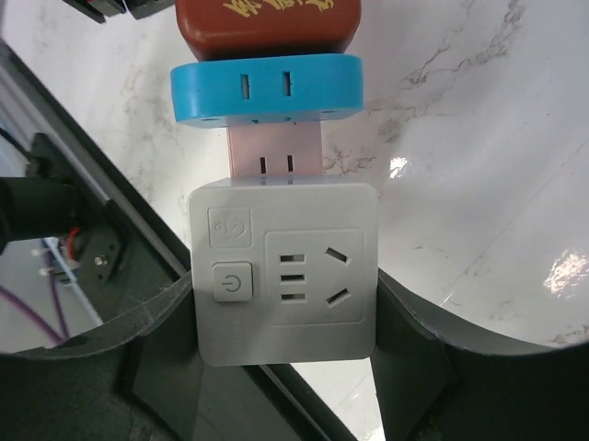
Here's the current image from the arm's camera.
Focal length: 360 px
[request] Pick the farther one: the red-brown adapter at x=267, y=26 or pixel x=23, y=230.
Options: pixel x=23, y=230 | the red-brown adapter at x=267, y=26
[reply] pixel x=23, y=230
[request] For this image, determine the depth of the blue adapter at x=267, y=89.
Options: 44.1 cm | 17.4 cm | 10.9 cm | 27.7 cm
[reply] 10.9 cm
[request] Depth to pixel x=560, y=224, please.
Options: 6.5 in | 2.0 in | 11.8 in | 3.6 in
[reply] 6.5 in
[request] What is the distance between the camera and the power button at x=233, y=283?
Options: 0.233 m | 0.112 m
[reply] 0.112 m
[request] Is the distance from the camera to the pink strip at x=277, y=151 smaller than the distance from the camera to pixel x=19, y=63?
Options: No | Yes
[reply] Yes
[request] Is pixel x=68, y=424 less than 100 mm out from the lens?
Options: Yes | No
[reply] Yes
